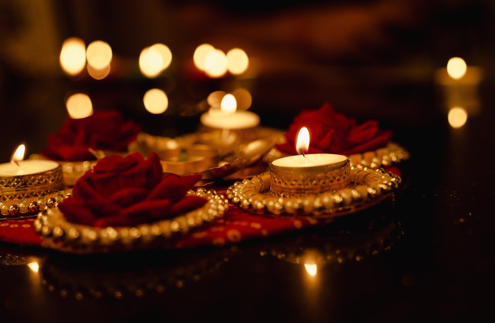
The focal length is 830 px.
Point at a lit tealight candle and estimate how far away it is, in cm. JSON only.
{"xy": [308, 171], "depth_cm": 42.4}
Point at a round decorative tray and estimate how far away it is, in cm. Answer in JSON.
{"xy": [124, 235], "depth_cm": 38.7}
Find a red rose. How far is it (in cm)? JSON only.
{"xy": [129, 192], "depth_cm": 39.8}
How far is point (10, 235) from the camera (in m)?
0.432
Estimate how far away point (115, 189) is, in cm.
40.6
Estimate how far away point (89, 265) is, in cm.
39.5
